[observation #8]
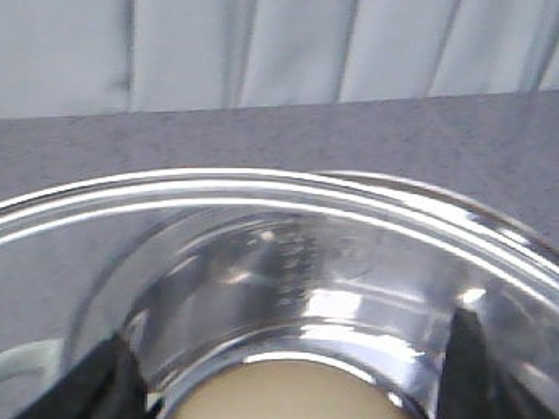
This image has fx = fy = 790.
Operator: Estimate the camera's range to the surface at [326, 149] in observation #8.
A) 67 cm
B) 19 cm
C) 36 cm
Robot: A
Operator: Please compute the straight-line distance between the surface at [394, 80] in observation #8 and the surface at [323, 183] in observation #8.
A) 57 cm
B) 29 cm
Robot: A
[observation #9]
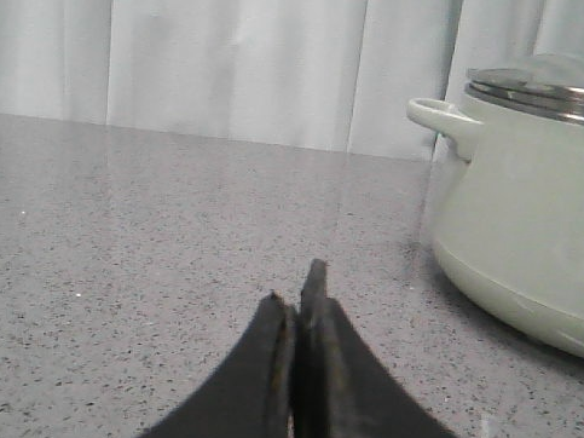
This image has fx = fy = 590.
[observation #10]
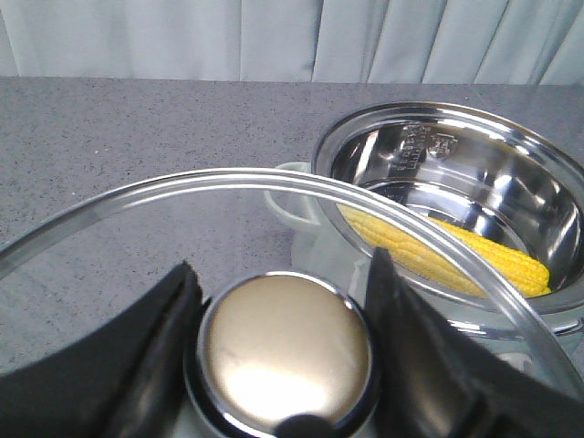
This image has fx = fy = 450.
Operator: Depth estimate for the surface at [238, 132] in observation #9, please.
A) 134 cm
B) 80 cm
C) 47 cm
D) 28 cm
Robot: B
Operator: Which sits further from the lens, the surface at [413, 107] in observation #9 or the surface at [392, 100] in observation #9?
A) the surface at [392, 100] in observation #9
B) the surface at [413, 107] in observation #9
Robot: A
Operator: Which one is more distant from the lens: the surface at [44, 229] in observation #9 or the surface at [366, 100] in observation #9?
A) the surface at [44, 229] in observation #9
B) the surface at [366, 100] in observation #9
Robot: B
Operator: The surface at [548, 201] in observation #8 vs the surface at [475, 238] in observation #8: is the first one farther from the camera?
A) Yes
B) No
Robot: A
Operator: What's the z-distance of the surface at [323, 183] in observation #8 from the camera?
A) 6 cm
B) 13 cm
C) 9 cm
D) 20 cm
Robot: D
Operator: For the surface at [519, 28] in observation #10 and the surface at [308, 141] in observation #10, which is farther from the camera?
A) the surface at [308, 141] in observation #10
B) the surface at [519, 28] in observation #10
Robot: B
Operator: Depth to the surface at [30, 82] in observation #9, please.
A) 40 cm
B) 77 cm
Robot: B
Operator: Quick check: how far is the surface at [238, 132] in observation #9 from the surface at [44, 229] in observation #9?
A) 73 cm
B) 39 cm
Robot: B
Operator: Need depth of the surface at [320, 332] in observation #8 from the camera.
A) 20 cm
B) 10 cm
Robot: A
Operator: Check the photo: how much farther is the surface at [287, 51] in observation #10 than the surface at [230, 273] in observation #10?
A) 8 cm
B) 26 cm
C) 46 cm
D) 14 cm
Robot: B
